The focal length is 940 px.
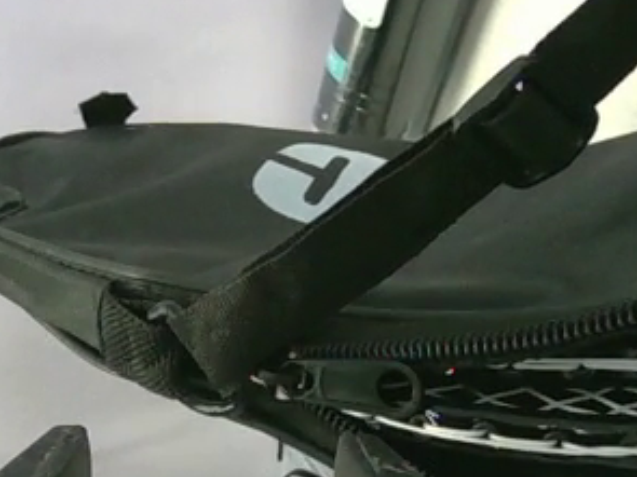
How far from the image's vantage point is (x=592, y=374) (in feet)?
0.522

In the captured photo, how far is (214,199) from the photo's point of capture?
11.02 inches

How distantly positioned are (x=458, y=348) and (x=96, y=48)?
22.67 inches

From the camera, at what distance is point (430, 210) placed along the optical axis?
15.4 cm

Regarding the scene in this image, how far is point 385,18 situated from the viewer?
49.8cm

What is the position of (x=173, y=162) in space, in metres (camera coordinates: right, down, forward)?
(-0.047, -0.024, 0.304)

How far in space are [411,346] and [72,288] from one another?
0.084 meters

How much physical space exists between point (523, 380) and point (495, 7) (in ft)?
1.215

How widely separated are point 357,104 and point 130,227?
11.32 inches

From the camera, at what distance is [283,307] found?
0.164 m

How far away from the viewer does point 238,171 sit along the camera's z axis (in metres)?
0.299

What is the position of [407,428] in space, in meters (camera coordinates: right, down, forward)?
(0.015, 0.033, 0.163)

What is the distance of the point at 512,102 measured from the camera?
0.146m

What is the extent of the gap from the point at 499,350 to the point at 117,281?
86 mm

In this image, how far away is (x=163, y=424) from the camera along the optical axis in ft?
2.533

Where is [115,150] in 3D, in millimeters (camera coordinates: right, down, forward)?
(-68, -29, 311)

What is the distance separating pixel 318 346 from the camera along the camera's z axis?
16.9 cm
